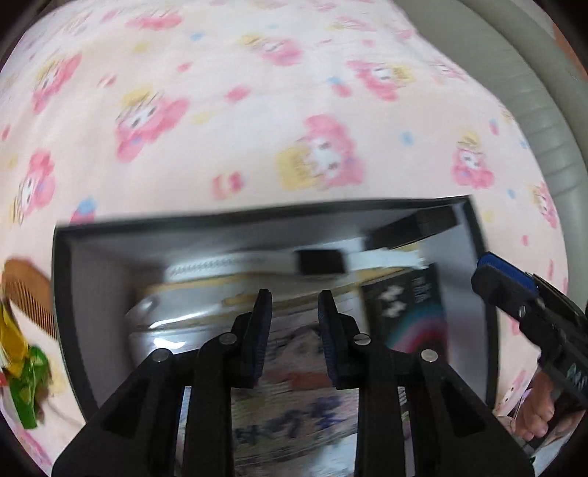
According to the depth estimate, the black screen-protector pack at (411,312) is 16.1cm from the camera.
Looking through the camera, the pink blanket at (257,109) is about 19.0cm away.
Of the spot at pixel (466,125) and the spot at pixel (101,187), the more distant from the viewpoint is the spot at pixel (466,125).
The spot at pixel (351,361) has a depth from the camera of 6.9cm.
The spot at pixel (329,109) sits 20.7cm from the camera.
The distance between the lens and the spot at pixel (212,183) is 16.8cm.
